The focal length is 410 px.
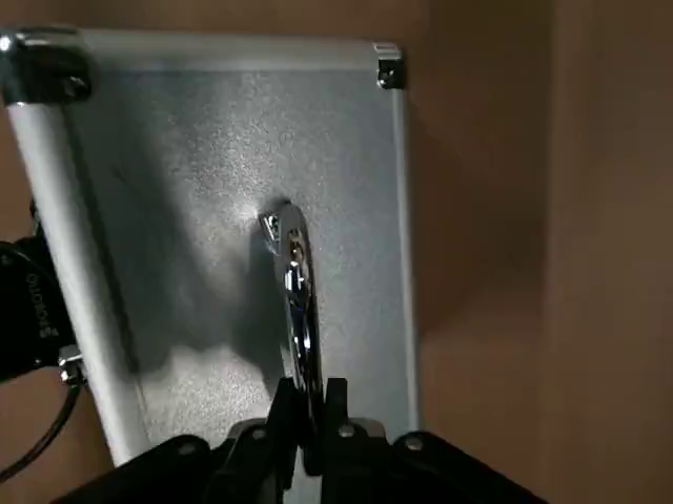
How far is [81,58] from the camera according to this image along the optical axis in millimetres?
130

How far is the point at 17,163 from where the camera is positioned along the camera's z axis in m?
0.456

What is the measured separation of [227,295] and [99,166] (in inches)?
2.68

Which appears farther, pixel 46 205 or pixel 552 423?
pixel 552 423

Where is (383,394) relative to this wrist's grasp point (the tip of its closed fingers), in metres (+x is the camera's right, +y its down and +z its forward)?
(0.032, 0.018, 0.053)

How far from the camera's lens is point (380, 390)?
0.207m

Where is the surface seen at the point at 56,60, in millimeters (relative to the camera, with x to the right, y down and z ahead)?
(-87, -60, 125)

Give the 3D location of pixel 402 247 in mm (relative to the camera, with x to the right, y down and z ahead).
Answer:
(33, -3, 211)

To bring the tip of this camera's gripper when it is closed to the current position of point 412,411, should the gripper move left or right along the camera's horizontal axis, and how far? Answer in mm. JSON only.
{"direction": "right", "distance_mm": 50}

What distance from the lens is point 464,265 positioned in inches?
14.10

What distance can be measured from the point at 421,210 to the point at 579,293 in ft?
0.491

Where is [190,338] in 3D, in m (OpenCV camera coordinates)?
(-0.061, 0.035, 0.167)

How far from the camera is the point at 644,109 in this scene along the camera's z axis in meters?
0.290

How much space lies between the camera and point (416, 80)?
0.324 metres

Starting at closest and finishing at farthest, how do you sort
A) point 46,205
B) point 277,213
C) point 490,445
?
point 46,205 → point 277,213 → point 490,445

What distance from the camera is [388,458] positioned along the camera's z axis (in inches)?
4.09

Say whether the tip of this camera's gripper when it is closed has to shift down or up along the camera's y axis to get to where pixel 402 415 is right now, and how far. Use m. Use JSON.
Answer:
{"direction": "down", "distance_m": 0.033}

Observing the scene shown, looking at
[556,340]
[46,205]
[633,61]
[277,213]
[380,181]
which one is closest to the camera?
[46,205]

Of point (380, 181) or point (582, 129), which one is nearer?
point (380, 181)

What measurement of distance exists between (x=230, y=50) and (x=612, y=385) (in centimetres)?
39.8

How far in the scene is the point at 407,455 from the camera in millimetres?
100

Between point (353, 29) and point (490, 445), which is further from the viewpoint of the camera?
point (490, 445)

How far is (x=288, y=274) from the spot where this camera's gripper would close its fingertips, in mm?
49

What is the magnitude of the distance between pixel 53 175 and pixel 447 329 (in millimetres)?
331

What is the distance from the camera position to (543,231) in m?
0.333

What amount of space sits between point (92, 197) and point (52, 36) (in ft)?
0.165

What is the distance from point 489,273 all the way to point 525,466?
210 millimetres
